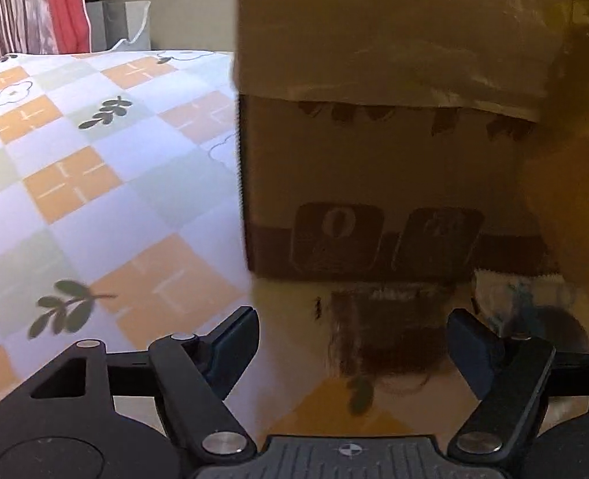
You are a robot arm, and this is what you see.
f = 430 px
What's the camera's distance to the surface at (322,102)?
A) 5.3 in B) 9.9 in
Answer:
A
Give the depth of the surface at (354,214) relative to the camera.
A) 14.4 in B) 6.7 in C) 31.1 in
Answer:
B
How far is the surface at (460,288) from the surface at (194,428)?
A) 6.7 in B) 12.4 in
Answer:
A
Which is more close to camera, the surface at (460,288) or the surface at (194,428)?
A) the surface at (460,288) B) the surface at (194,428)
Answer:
B
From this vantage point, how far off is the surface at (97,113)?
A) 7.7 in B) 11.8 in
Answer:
B
